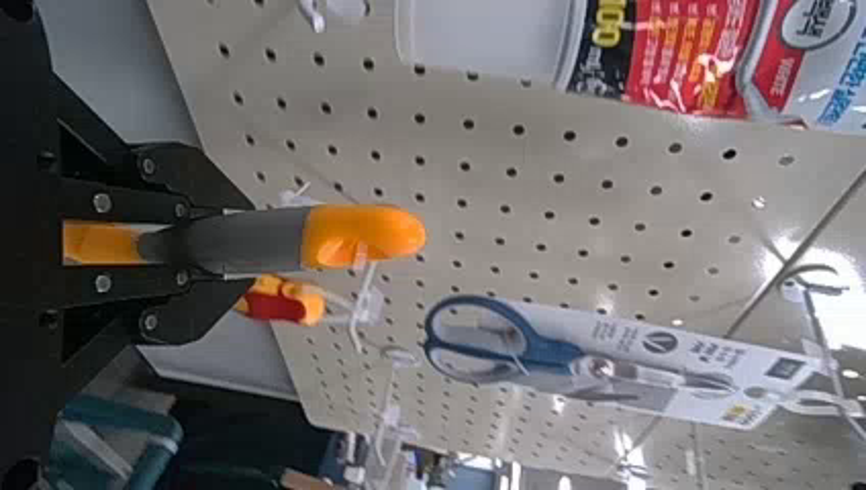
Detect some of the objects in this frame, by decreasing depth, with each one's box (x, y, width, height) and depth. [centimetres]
blue-handled scissors: [425, 296, 159, 88], 25.1 cm
red and white package: [568, 0, 298, 133], 12.1 cm

